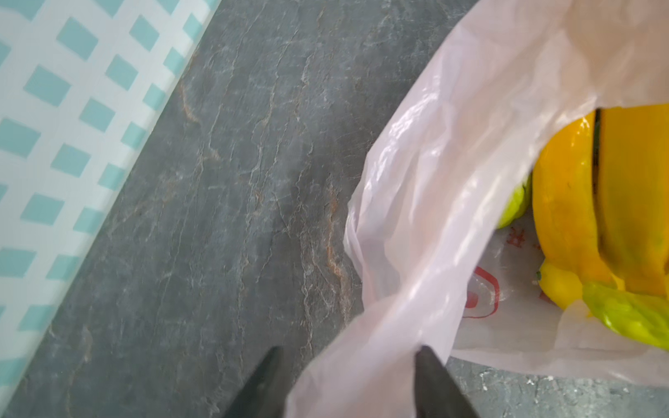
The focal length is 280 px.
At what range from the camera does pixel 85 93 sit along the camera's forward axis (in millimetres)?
346

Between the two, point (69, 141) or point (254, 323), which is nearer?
point (254, 323)

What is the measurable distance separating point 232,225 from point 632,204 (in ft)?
1.074

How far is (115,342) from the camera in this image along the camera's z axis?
311 millimetres

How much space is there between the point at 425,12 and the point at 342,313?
1.086 feet

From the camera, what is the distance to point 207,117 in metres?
0.365

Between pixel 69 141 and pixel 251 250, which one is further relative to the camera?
pixel 69 141

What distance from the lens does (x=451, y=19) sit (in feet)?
1.018

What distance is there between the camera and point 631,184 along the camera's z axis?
0.153m

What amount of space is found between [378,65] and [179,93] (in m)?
0.273

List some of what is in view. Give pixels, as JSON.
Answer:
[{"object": "plastic bag", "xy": [461, 160]}]

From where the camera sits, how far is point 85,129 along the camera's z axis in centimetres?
35.5

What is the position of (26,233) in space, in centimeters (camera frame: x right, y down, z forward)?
(-34.9, 2.6, 33.4)

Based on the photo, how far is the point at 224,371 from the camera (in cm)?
27.1

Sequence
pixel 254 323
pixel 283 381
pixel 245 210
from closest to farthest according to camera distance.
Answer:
pixel 283 381 < pixel 254 323 < pixel 245 210

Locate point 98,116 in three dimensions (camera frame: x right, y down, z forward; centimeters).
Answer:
(-29.6, -10.9, 36.3)

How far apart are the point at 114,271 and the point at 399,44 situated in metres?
0.415

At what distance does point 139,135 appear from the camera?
41.2cm
